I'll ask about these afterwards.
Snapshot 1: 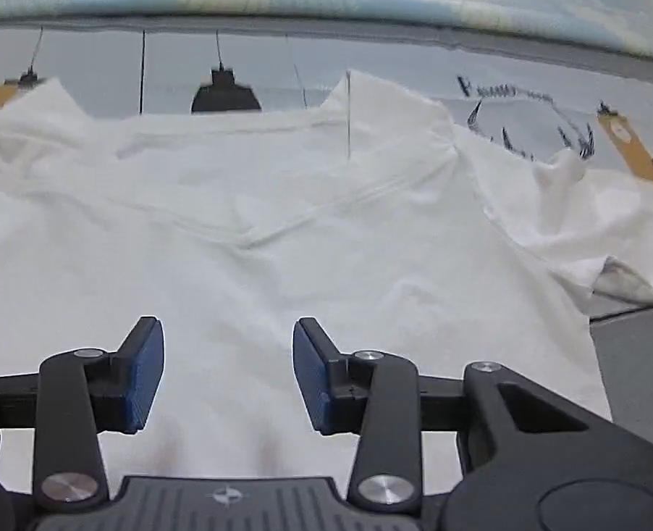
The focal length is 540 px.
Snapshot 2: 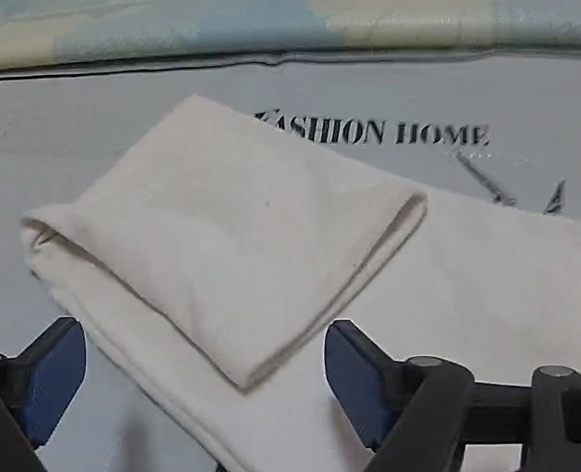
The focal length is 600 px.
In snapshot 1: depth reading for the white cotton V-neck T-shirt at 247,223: 353 mm
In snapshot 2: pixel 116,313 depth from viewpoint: 240 mm
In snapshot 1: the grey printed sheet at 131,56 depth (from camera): 414 mm
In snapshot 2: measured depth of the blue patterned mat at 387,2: 372 mm
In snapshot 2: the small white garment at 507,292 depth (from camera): 217 mm
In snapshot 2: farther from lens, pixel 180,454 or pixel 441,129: pixel 441,129
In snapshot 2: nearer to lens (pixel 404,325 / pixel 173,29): pixel 404,325
